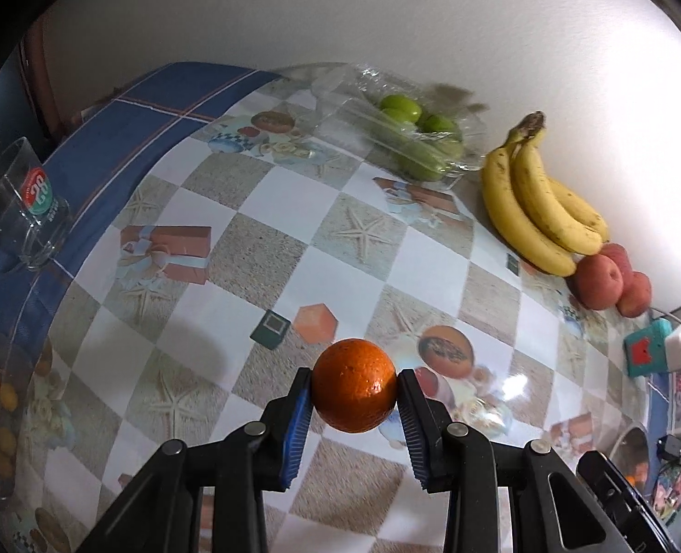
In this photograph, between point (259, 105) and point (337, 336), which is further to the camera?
point (259, 105)

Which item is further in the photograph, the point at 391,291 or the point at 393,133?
the point at 393,133

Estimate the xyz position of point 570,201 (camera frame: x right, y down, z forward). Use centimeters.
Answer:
(26.8, -9.7, 24.4)

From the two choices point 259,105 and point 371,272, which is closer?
point 371,272

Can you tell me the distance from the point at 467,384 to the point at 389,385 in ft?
0.437

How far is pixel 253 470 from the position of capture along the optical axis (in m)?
0.058

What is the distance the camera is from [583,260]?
10.34 inches

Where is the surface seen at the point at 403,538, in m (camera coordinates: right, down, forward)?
(0.043, 0.188, 0.134)

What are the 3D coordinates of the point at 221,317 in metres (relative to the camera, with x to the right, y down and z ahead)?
(-0.083, 0.028, 0.184)

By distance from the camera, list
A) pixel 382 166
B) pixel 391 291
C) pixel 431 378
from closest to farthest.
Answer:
1. pixel 431 378
2. pixel 391 291
3. pixel 382 166

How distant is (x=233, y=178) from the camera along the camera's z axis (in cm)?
23.0

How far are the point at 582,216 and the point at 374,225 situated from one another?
26.6cm

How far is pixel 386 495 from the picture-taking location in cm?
15.0

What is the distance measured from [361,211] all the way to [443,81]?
0.231 metres

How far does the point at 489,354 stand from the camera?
8.20 inches

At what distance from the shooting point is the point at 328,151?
0.896 ft

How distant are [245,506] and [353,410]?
58 millimetres

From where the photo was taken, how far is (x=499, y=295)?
23.5 cm

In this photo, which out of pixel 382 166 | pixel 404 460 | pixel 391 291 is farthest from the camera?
pixel 382 166

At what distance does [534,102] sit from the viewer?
243mm

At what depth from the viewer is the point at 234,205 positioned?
22.0cm

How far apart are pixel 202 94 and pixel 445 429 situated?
0.442 meters

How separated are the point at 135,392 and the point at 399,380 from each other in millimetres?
178
